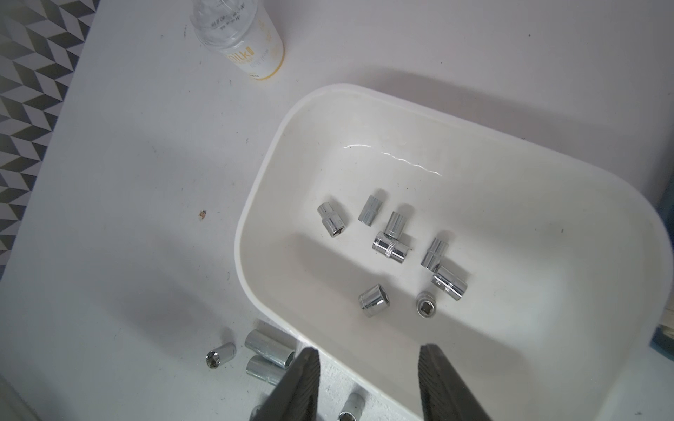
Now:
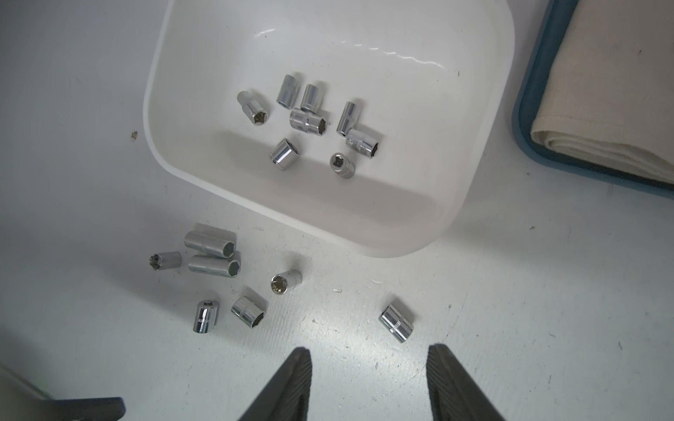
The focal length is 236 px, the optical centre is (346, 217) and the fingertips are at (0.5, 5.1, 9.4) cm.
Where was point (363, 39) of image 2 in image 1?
[457, 174]
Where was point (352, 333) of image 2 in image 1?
out of view
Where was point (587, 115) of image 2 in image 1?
out of view
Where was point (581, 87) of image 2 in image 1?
out of view
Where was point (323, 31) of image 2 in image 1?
[415, 156]
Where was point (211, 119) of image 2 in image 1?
[287, 223]
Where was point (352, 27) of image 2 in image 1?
[451, 164]
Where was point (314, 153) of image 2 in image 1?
[392, 278]
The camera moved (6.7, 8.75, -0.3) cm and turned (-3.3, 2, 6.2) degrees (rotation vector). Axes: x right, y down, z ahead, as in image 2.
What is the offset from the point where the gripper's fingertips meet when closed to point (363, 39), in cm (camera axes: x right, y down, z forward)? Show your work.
Same point in image 1: (457, 174)
Lens distortion: small, but non-square pixels can throw off triangulation
Depth ≈ 20.0 cm
Right of the camera ≈ 1.4 cm
Down from the camera ≈ -14.1 cm
From the fingertips = (right, down, depth) - fingertips = (1.4, -14.1, 20.0) - (0.5, 5.1, 9.4) = (0.9, -19.2, 10.6) cm
Between the fingers? no
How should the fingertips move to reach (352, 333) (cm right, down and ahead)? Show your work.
Same point in image 1: out of view, so can't triangulate
Depth ≈ 20.6 cm
Right of the camera ≈ 0.5 cm
Down from the camera ≈ 9.5 cm
From the fingertips = (right, down, depth) - fingertips = (0.5, 9.5, 20.6) - (0.5, 5.1, 9.4) = (0.0, 4.4, 11.2) cm
Between the fingers? no
